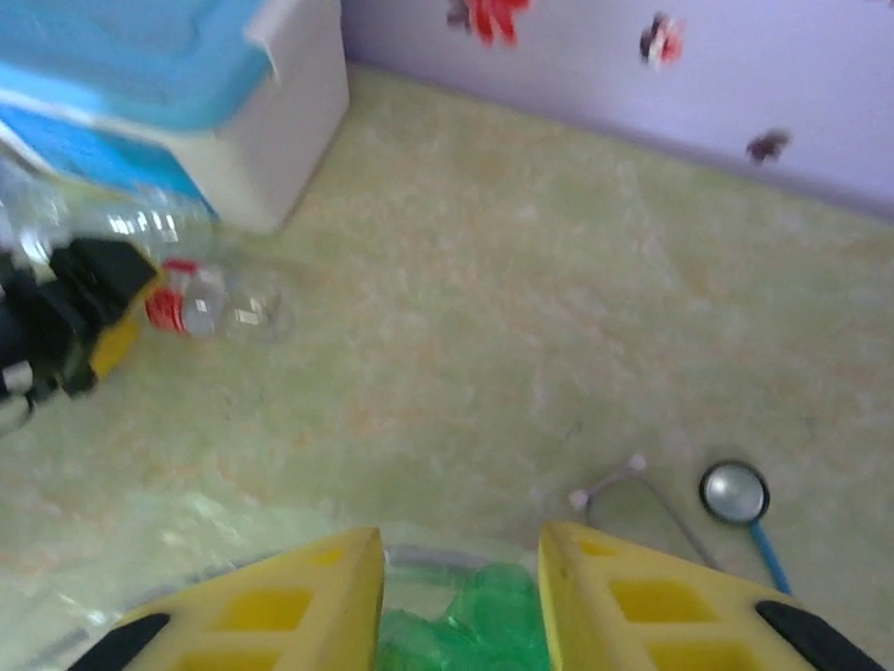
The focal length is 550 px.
The image puts the red label @ (165,304) at a depth of 41.8 cm.
The red label @ (165,304) measures 2.6 cm across.
Measured from the camera, the stethoscope is 39.0 cm away.
As the crow flies, the stethoscope @ (734,492) to the red label @ (165,304) is 44.8 cm.
